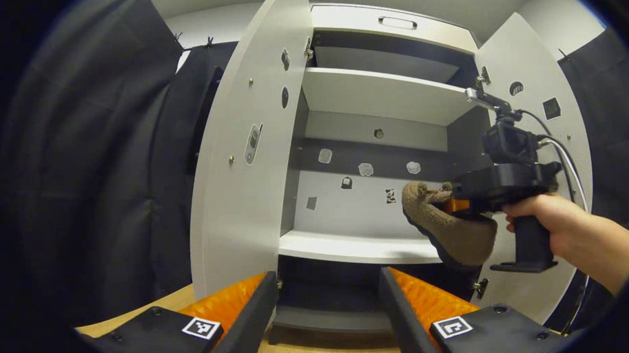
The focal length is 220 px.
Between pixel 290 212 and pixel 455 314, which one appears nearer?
pixel 455 314

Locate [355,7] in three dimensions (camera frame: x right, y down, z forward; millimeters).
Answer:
(117, -599, 485)

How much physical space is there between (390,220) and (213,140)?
2.108ft

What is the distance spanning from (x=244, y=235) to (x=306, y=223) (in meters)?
0.467

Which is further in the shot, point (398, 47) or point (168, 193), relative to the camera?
point (168, 193)

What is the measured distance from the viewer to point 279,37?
0.853 feet

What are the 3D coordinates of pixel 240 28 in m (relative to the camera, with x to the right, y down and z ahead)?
(-0.487, -1.041, 1.023)

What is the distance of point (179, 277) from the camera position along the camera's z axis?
0.818m

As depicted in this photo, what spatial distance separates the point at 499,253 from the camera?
318 mm

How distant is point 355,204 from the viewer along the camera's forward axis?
69.4 cm

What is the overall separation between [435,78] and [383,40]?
0.270m

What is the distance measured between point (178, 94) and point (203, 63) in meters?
0.282

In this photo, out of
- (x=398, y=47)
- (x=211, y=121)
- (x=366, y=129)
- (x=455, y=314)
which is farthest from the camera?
(x=366, y=129)

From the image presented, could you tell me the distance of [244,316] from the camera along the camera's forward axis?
89 millimetres

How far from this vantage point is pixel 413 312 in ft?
0.276

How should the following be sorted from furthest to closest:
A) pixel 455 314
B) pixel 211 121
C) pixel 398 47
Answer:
1. pixel 398 47
2. pixel 211 121
3. pixel 455 314

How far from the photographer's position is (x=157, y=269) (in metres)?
0.735

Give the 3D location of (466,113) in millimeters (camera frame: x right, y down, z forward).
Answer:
(469, -224, 541)

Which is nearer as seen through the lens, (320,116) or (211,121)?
(211,121)

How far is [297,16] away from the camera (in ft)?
1.048

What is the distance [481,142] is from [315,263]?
0.647 m

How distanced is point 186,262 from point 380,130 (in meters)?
1.086

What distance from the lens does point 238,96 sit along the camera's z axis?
194mm
